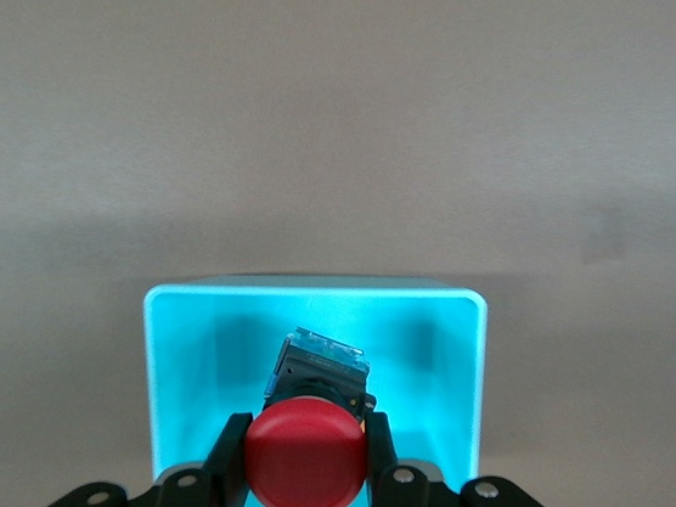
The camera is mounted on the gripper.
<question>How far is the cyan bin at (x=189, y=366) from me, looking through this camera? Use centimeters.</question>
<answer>Maybe 23.5cm.</answer>
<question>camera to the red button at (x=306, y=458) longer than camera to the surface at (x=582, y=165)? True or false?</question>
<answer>False</answer>
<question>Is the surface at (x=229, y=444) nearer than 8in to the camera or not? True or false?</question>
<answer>True</answer>
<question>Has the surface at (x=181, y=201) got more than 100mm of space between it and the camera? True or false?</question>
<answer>True</answer>
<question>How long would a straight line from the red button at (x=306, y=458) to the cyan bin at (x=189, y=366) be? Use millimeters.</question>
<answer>Looks like 117mm.</answer>
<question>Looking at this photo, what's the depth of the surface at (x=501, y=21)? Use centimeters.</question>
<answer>Looks like 24.5cm.</answer>
